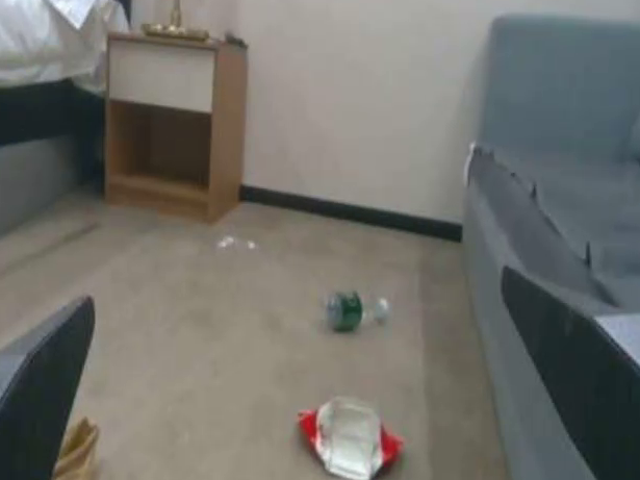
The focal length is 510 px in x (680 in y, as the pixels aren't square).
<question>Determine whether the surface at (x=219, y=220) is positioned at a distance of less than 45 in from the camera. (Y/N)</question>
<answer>N.</answer>
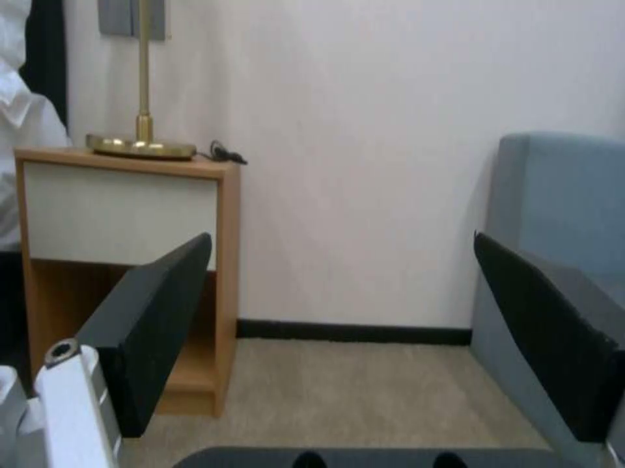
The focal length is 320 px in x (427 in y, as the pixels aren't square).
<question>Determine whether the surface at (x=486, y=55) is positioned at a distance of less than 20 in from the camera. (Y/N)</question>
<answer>N.</answer>
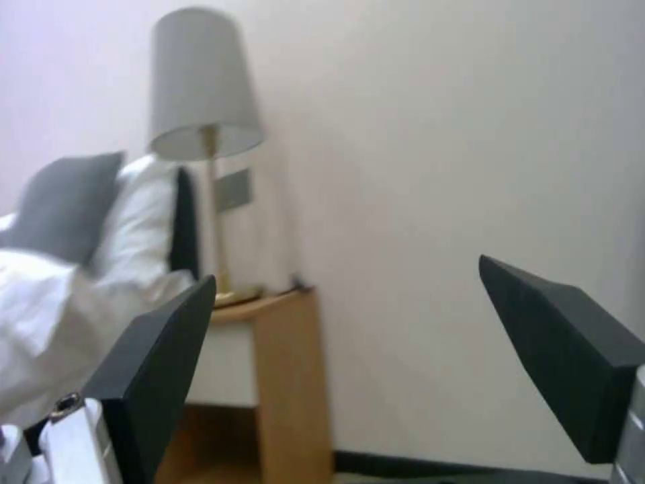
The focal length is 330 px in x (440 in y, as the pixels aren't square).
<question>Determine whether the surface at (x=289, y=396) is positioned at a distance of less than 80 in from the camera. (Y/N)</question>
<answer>Y.</answer>
